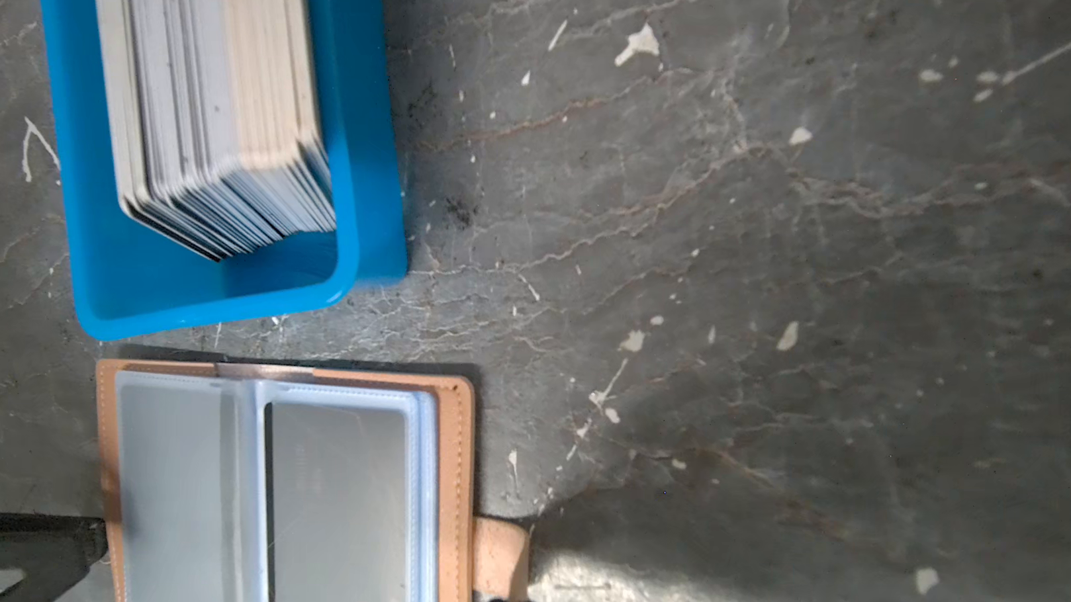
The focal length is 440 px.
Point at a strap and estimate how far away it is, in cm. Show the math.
Pixel: (499, 548)
Edge pixels: (474, 559), (529, 561)
Apparent span = √((529 - 474)² + (561 - 559)²) = 55 px
True span ≈ 1.7 cm
Depth = focal length × true span / apparent span = 440 × 1.7 / 55 = 13.6 cm
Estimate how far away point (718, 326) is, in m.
0.12
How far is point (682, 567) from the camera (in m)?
0.12
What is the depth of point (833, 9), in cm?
10.5
